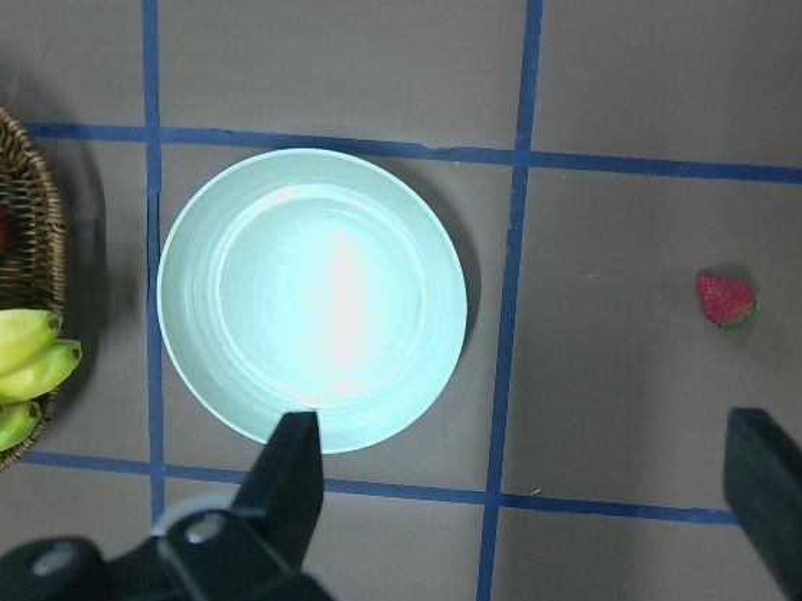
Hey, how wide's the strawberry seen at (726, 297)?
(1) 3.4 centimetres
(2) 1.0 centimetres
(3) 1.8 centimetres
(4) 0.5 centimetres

1

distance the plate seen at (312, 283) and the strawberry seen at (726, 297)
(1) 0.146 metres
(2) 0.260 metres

2

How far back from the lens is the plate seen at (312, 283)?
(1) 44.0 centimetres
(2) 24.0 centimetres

1

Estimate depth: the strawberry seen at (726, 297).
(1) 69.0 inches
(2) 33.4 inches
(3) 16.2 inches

3

